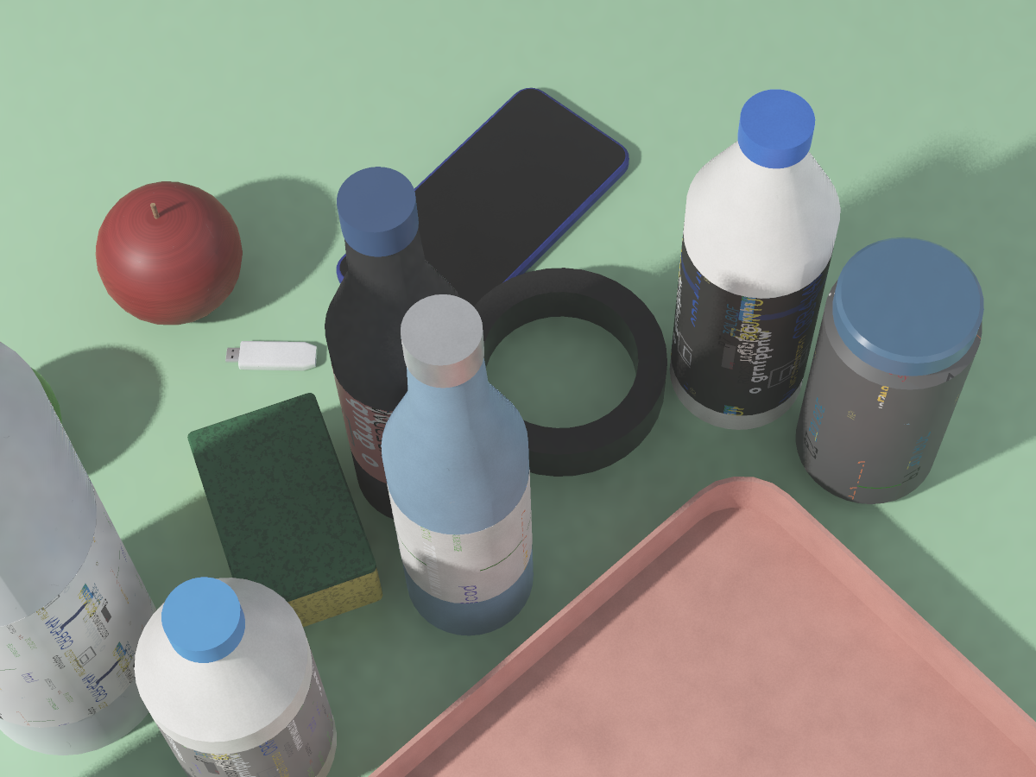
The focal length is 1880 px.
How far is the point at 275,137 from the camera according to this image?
101.3cm

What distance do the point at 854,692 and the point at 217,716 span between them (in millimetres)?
295

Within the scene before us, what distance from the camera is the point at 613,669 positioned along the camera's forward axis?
86.2 cm

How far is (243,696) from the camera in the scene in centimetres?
73.3

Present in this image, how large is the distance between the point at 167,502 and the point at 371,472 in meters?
0.112

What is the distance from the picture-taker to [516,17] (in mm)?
1048

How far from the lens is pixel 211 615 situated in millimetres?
714

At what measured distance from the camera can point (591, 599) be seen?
859 millimetres

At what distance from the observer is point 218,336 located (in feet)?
3.132

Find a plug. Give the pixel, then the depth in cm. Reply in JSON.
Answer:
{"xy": [273, 356], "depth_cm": 94.1}

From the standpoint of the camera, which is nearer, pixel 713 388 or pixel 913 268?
pixel 913 268

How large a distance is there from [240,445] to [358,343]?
13.4 centimetres

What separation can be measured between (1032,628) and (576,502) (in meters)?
0.220

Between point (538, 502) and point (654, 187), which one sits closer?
point (538, 502)

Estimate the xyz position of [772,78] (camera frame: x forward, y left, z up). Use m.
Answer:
(1.024, -0.138, 0.168)

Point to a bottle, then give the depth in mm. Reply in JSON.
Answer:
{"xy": [235, 683], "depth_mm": 730}

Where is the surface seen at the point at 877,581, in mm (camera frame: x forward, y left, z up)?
(849, -162, -87)

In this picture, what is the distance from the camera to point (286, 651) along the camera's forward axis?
0.746 metres

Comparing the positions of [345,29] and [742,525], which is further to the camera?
[345,29]
